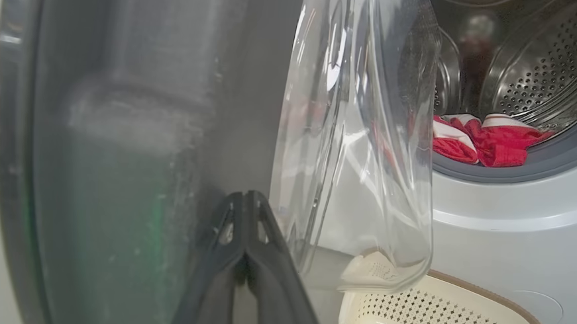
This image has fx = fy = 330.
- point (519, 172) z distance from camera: 0.483 m.
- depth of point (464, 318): 0.571 m.
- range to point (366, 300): 0.602 m.
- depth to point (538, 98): 0.716 m.
